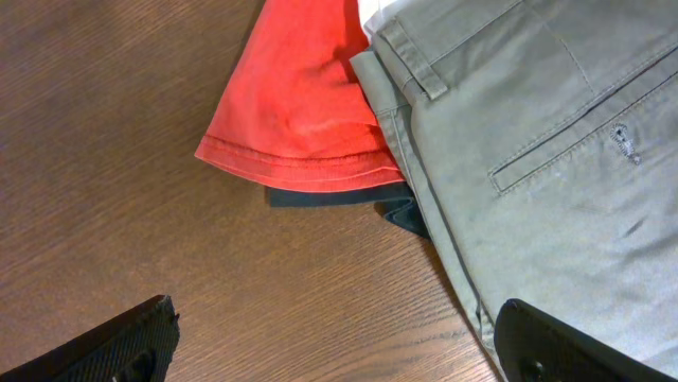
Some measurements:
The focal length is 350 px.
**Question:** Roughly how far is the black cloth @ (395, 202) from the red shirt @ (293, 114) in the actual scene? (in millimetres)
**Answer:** The vector from the black cloth @ (395, 202) to the red shirt @ (293, 114) has a length of 85 mm.

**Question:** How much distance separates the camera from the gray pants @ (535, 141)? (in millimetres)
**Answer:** From the look of it, the gray pants @ (535, 141) are 186 mm from the camera.

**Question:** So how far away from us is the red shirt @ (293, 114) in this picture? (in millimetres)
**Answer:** From the viewpoint of this photo, the red shirt @ (293, 114) is 216 mm away.

